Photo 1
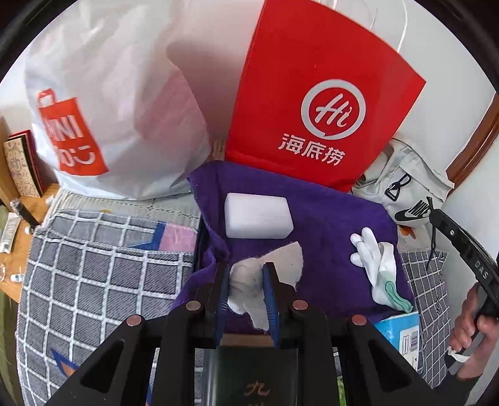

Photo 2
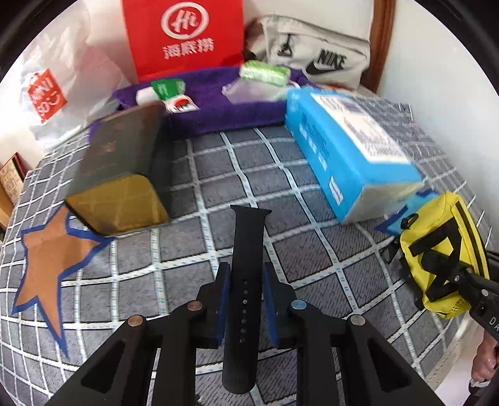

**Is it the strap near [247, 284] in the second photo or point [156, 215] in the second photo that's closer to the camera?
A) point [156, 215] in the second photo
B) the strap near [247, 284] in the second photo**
B)

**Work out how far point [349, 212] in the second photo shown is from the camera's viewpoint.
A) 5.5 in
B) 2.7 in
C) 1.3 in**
A)

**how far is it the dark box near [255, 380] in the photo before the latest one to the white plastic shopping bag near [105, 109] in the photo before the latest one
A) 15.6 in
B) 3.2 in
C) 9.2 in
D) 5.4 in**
C)

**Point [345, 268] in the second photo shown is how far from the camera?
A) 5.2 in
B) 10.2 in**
A)

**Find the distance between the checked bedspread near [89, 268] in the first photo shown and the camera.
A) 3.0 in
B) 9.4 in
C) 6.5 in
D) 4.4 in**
C)

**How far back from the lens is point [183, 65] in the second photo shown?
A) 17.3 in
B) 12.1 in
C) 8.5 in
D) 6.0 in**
B)

